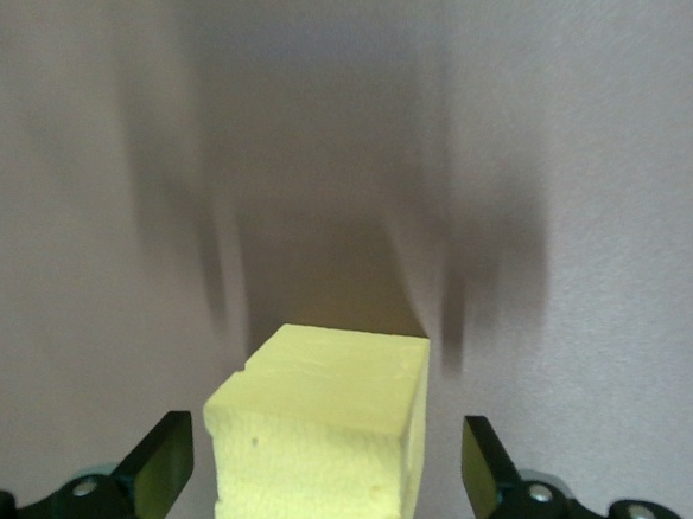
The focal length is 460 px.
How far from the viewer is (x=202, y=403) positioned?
0.21 m

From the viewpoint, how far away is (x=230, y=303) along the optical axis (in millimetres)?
192

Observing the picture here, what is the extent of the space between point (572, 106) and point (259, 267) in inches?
4.89

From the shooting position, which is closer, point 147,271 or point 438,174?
point 438,174

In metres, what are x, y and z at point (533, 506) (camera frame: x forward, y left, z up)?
(0.098, -0.041, -0.054)

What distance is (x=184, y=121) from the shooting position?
0.18 meters

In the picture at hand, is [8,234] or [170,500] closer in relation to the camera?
[170,500]

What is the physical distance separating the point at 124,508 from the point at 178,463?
0.157 ft

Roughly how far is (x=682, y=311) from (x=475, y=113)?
94 mm

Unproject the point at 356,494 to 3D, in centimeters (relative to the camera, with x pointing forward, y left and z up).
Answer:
(12.4, -0.3, -6.4)

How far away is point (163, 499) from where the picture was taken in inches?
5.10

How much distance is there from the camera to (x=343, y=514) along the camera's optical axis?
0.416 ft

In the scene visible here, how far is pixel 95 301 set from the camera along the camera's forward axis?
0.693 ft

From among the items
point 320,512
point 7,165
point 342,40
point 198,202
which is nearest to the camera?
point 320,512

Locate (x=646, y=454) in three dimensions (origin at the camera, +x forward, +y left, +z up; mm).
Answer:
(161, -108, -71)

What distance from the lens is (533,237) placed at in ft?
0.50

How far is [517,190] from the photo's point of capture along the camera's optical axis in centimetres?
15.1

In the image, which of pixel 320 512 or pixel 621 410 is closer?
pixel 320 512

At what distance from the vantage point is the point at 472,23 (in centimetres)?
14.2

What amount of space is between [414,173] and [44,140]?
0.16 meters

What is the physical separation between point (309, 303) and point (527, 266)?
0.08 meters

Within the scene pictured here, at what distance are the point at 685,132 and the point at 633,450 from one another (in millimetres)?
111

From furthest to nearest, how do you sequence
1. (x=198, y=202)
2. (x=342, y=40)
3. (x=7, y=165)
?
(x=7, y=165) → (x=198, y=202) → (x=342, y=40)
